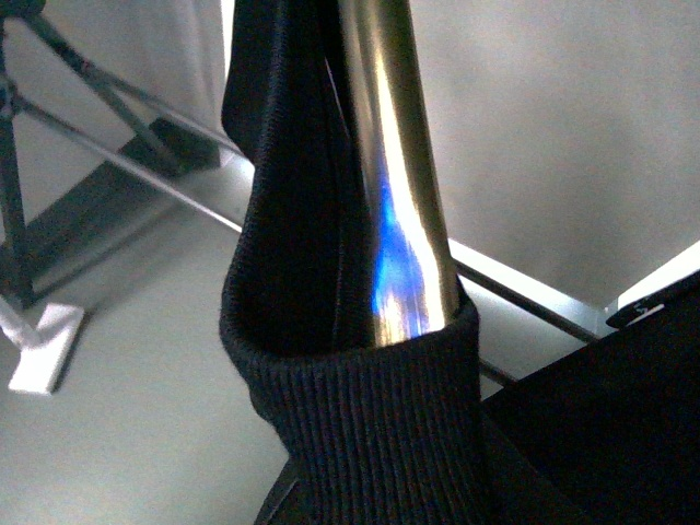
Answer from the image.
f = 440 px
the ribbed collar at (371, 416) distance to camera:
0.060 m
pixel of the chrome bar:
(400, 164)
